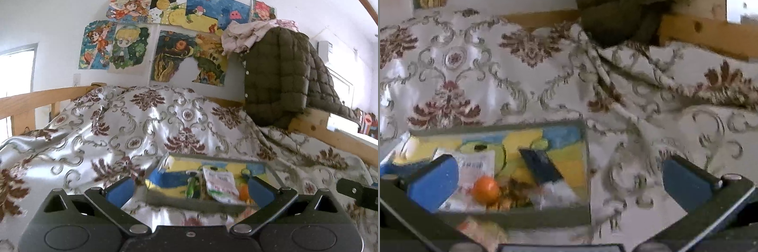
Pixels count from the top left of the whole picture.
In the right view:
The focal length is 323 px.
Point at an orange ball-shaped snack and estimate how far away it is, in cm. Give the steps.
Location: (486, 188)
Endpoints: (476, 179), (496, 203)
Size in the image = sqrt((496 - 476)^2 + (203 - 179)^2) = 31 px
Actual size: about 3.7 cm
Distance from the camera = focal length * actual size / size in the image = 323 * 3.7 / 31 = 38.6 cm
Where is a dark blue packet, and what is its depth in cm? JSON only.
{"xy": [541, 164], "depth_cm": 45.3}
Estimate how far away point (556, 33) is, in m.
1.05
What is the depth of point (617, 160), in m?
0.45
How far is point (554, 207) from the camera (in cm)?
32.8
